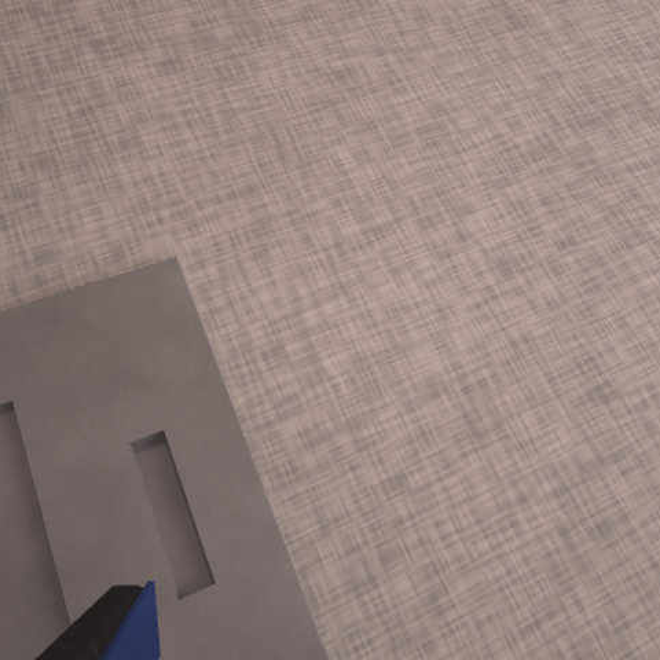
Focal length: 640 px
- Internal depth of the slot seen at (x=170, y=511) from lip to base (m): 0.005 m
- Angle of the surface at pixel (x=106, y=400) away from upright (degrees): 90°
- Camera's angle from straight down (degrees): 23°
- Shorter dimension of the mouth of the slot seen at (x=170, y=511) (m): 0.012 m
